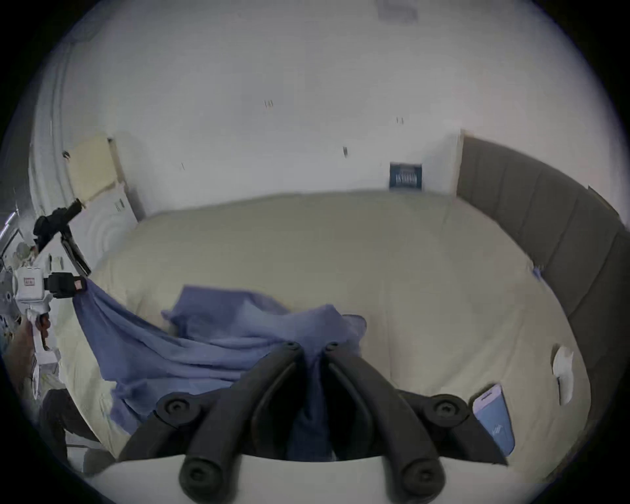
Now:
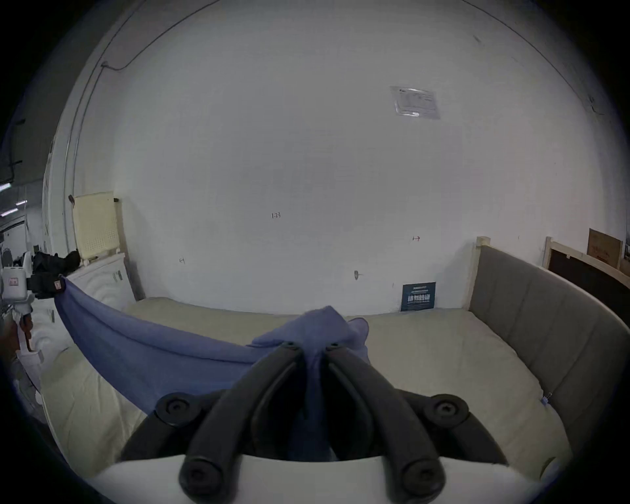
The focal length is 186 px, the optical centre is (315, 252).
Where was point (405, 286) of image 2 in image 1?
[392, 165]
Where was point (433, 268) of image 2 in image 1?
[419, 153]
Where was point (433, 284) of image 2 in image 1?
[420, 168]
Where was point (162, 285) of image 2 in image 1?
[163, 198]
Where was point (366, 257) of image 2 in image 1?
[353, 135]
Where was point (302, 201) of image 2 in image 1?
[293, 89]
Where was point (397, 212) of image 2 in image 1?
[381, 97]
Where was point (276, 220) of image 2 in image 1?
[269, 107]
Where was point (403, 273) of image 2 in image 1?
[389, 152]
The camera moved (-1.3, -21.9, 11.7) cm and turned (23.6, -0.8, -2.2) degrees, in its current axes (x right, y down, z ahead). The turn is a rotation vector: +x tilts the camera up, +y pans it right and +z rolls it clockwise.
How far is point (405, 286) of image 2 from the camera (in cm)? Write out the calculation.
In image 1: (392, 165)
Lens distortion: too large to triangulate
Depth by eye ≈ 80.5 cm
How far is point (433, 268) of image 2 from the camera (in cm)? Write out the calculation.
In image 1: (419, 153)
Lens distortion: too large to triangulate
Depth by eye ≈ 76.6 cm
